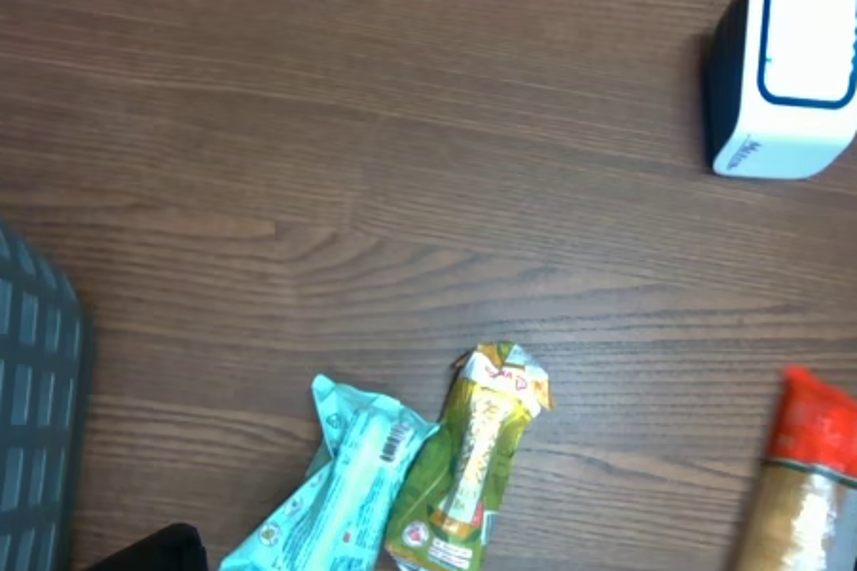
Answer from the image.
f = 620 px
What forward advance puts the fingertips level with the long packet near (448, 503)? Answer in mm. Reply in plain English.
The fingertips would draw even with the long packet near (448, 503) after a forward move of 202 mm.

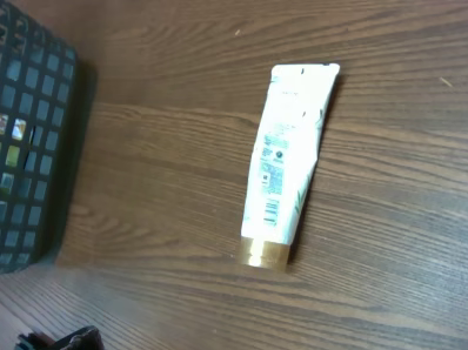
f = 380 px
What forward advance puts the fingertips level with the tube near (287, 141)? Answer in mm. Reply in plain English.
The fingertips would draw even with the tube near (287, 141) after a forward move of 294 mm.

